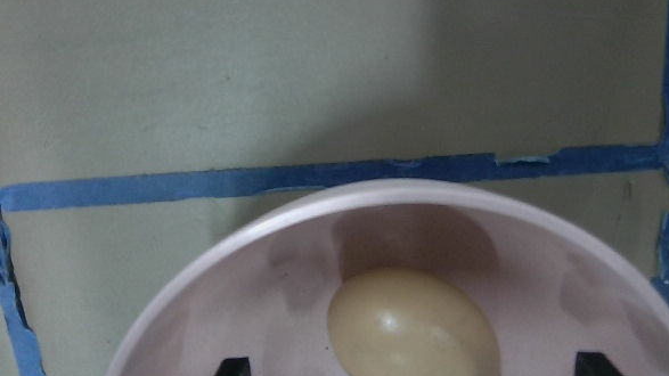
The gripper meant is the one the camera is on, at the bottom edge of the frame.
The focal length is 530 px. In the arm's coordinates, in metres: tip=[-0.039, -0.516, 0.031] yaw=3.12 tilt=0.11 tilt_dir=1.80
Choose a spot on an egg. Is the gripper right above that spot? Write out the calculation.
Egg: at (413, 341)
Going straight down, the gripper lands at: (408, 369)
Error right in the picture ≈ 0.001 m
Error up in the picture ≈ 0.009 m
Picture right, in the arm's axes = (cos(yaw), sin(yaw)) = (cos(3.12), sin(3.12)) = (-1.000, 0.022)
Picture up, in the arm's axes = (-sin(yaw), cos(yaw)) = (-0.022, -1.000)
Move = error right × picture right + error up × picture up = 0.001 × (-1.000, 0.022) + 0.009 × (-0.022, -1.000) = (-0.001, -0.009) m
Goal = tip + move = (-0.039, -0.516) + (-0.001, -0.009) = (-0.040, -0.525) m
Length of the move = √((-0.001)² + (-0.009)²) = 0.009 m
Lined up (within 0.02 m)? 0.009 < 0.02, so yes
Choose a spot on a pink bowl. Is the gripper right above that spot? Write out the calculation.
Pink bowl: at (536, 259)
Going straight down, the gripper lands at: (408, 369)
Error right in the picture ≈ 0.042 m
Error up in the picture ≈ 0.028 m
Picture right, in the arm's axes = (cos(yaw), sin(yaw)) = (cos(3.12), sin(3.12)) = (-1.000, 0.022)
Picture up, in the arm's axes = (-sin(yaw), cos(yaw)) = (-0.022, -1.000)
Move = error right × picture right + error up × picture up = 0.042 × (-1.000, 0.022) + 0.028 × (-0.022, -1.000) = (-0.043, -0.027) m
Goal = tip + move = (-0.039, -0.516) + (-0.043, -0.027) = (-0.082, -0.543) m
Length of the move = √((-0.043)² + (-0.027)²) = 0.051 m
Lined up (within 0.02 m)? 0.051 ≥ 0.02, so no
